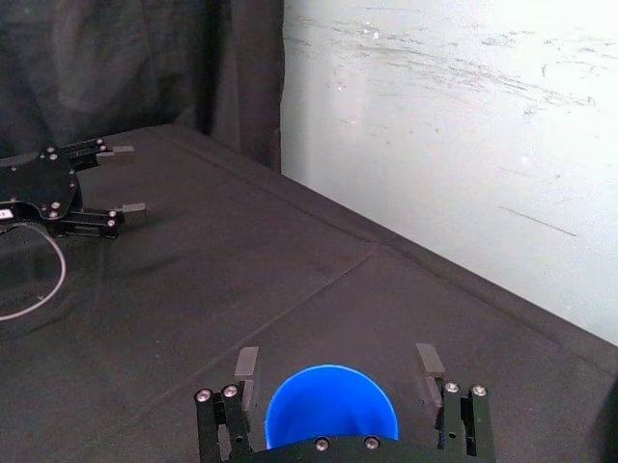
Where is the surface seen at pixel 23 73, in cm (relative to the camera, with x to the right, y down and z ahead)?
(-47.0, -26.7, 61.4)

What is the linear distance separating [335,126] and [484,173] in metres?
0.349

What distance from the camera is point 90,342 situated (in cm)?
33.2

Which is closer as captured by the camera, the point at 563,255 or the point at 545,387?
the point at 545,387

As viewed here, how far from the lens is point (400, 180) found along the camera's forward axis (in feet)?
2.527

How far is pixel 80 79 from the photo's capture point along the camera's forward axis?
0.652 meters

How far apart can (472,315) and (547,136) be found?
1.098ft

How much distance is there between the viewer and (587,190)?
0.527m

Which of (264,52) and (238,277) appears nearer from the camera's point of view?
(238,277)

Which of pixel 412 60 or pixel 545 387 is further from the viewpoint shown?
pixel 412 60

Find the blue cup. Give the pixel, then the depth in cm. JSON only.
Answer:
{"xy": [331, 406], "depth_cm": 22.6}

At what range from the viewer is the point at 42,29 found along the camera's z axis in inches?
23.41

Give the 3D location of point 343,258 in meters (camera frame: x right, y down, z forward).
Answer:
(0.035, 0.024, 0.436)

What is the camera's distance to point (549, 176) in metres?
0.556

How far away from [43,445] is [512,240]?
65.8 cm

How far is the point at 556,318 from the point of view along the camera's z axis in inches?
14.36

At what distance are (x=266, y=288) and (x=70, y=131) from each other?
21.75 inches

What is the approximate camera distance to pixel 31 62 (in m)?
0.610
